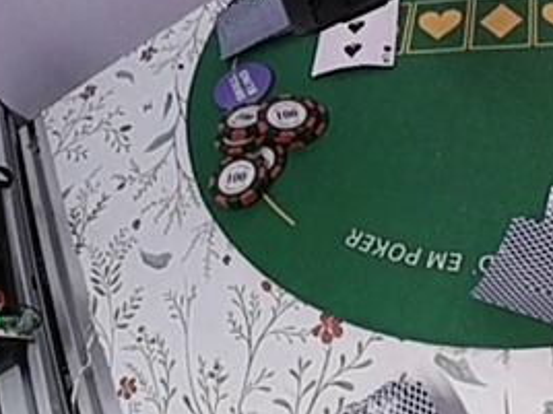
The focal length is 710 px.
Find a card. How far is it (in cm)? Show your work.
Position in the image: (362, 42)
Edge pixels: (318, 43), (396, 32)
Apparent size = √((396 − 318)² + (43 − 32)²) = 79 px
Actual size ≈ 5.8 cm
Depth = focal length × actual size ÷ apparent size = 710 × 5.8 ÷ 79 = 52.1 cm
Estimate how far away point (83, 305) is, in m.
0.467
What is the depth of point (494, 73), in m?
0.431
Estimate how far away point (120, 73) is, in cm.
61.0
